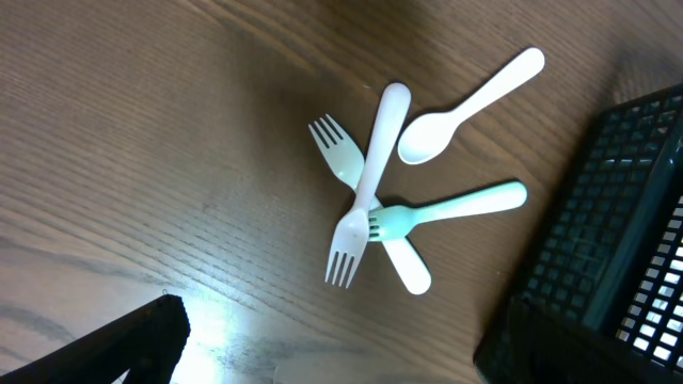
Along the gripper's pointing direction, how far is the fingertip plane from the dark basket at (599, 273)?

0.111 m more.

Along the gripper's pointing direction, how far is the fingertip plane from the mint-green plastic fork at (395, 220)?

0.158 m more.

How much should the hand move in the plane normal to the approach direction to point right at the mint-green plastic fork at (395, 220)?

Shift 0.040 m to the right and 0.064 m down.

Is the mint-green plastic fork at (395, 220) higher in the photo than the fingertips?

Yes.

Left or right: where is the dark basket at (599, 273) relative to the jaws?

Right for the dark basket at (599, 273).

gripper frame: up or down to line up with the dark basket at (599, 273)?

For pointing at the dark basket at (599, 273), the required vertical shift in the tool frame is down.

